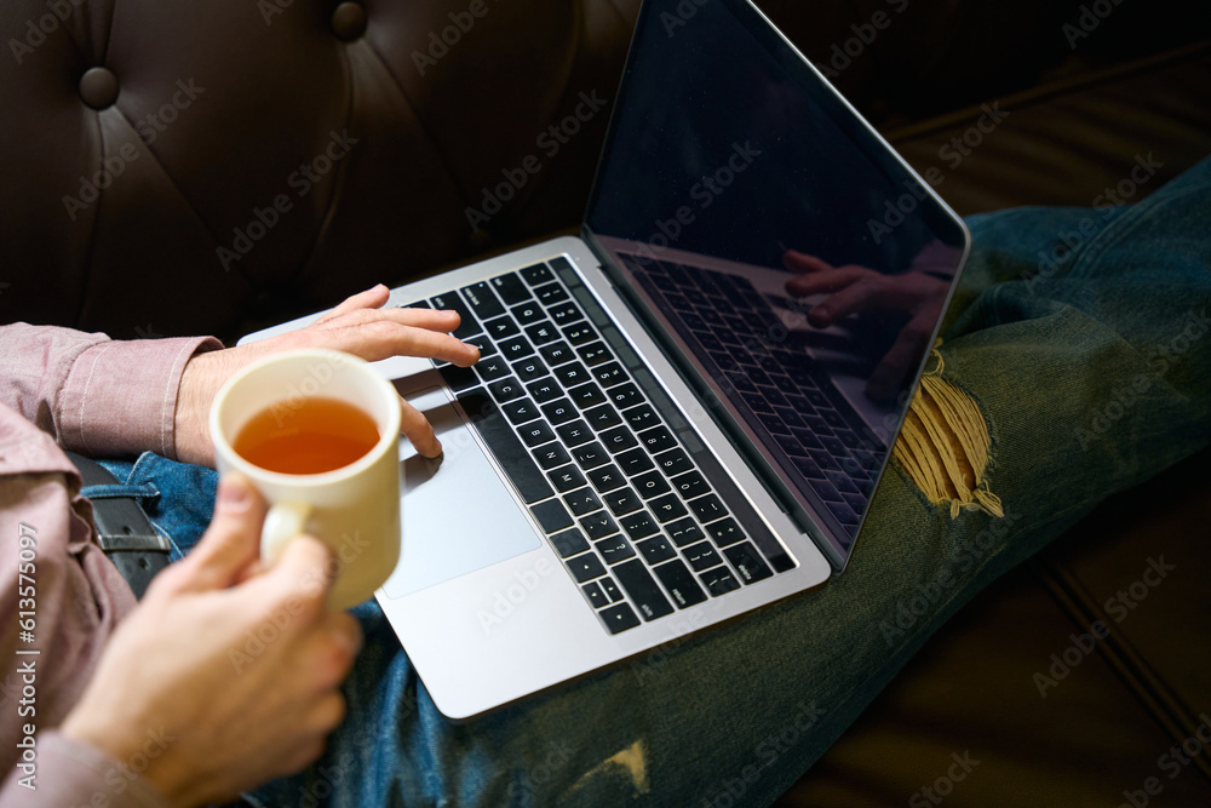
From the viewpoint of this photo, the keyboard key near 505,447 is 0.728m away.
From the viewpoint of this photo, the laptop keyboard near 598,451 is 0.728m away.
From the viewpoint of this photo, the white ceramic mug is 0.516m away.
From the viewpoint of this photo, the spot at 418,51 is 0.827m away.
